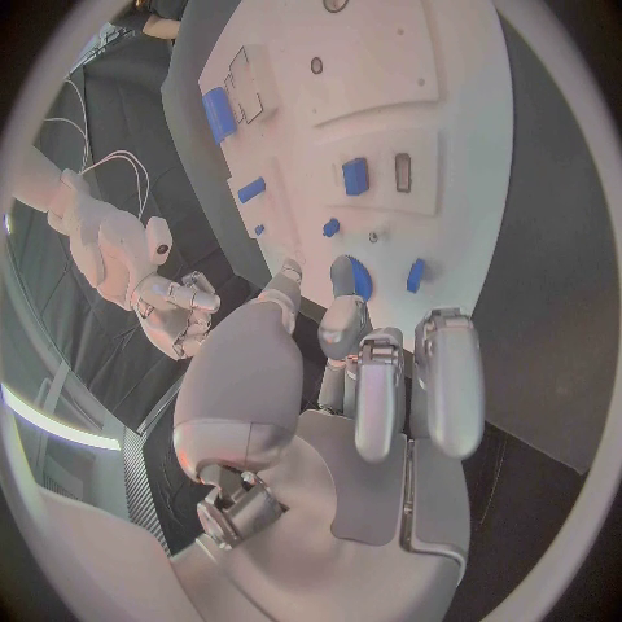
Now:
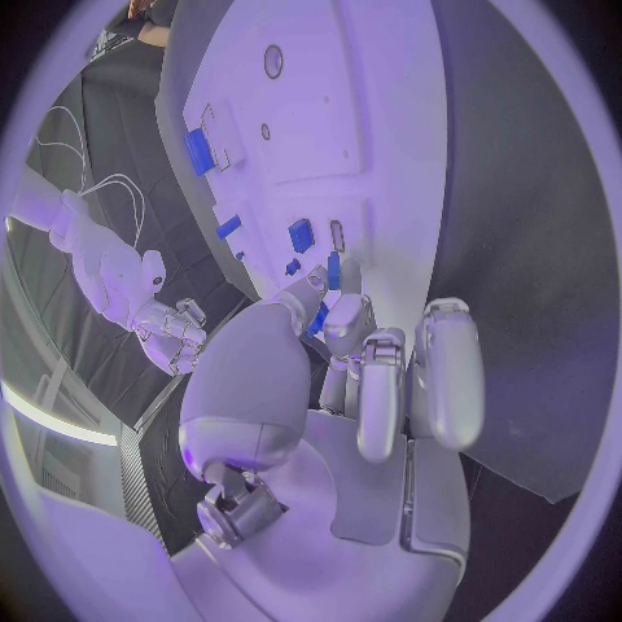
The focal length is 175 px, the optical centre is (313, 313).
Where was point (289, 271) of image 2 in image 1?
[326, 232]
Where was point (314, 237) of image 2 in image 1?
[369, 180]
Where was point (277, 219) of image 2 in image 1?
[318, 170]
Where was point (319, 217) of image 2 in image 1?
[381, 152]
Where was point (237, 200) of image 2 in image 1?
[262, 160]
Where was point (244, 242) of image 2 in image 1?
[266, 212]
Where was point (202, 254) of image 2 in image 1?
[208, 251]
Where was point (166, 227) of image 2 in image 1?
[171, 221]
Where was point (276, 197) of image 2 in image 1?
[318, 143]
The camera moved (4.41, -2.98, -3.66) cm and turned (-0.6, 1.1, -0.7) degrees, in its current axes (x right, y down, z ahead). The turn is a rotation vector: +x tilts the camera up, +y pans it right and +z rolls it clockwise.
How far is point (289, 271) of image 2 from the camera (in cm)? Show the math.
Match in image 1: (326, 232)
Lens distortion: too large to triangulate
Depth by eye ≈ 22.0 cm
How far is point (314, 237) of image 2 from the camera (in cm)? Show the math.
Match in image 1: (369, 180)
Lens distortion: too large to triangulate
Depth by eye ≈ 16.1 cm
